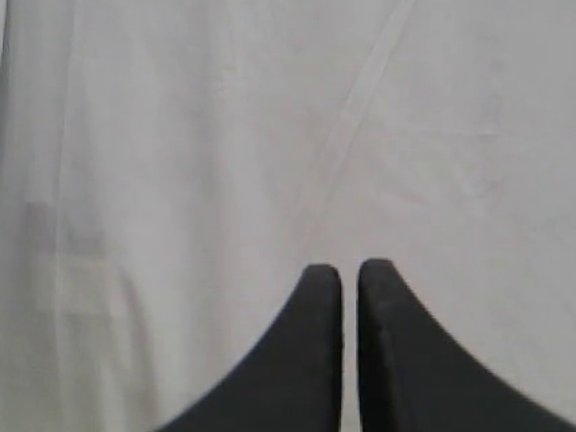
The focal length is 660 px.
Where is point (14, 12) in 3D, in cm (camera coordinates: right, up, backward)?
(-37.0, 27.6, -90.1)

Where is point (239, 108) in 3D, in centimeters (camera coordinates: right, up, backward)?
(-6.0, 13.3, -80.9)

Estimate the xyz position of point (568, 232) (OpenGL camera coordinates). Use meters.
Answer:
(0.292, -0.017, -0.682)

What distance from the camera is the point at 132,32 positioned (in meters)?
0.85

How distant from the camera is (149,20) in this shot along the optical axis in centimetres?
83.7

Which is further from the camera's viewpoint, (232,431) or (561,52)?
(561,52)

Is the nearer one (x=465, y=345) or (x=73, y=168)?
(x=465, y=345)

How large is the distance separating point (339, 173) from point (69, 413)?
20.44 inches

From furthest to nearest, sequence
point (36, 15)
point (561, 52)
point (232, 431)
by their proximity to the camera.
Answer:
point (36, 15), point (561, 52), point (232, 431)

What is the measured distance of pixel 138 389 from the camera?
913 mm

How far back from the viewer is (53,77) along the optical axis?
0.90 m

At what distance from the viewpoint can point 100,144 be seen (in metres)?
0.88

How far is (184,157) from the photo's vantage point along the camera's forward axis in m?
0.85

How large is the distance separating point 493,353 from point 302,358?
27.23 inches

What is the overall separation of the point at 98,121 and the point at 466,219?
49.0cm

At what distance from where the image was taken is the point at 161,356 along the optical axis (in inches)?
35.02

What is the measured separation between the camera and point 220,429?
2.67 inches

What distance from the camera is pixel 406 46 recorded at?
0.73m

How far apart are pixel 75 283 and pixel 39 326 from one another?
9.2 cm

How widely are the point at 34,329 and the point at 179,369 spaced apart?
23.0 centimetres

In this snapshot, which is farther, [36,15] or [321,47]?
[36,15]

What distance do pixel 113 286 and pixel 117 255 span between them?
0.04 m

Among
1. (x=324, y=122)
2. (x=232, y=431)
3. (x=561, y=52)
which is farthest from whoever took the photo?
(x=324, y=122)
